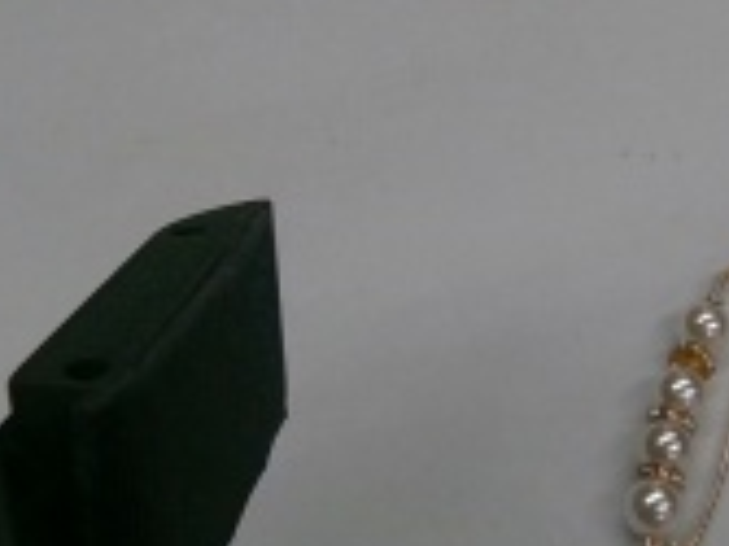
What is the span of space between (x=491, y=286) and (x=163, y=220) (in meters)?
0.079

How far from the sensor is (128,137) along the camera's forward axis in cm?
25.0

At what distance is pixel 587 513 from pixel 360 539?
45 mm

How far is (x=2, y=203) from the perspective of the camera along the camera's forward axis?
0.792ft

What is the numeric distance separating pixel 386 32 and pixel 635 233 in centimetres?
9.2

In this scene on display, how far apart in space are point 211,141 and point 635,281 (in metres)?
0.111

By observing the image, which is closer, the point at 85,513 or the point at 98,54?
the point at 85,513

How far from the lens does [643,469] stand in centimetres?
18.3

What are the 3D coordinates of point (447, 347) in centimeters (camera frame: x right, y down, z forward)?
(1.9, 1.6, 21.0)

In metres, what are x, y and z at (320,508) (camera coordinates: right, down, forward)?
(-0.008, 0.047, 0.193)

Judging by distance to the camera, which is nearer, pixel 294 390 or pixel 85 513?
pixel 85 513

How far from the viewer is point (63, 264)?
23.1 centimetres

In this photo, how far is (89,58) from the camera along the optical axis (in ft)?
0.873

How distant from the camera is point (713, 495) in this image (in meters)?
0.185

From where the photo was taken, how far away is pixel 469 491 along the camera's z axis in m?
0.192

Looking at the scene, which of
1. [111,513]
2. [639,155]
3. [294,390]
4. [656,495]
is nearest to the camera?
[111,513]

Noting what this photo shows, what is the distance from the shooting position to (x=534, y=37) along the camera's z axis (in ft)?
0.848

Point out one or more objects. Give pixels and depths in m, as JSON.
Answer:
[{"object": "gold-coloured pin", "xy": [696, 425], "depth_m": 0.194}]
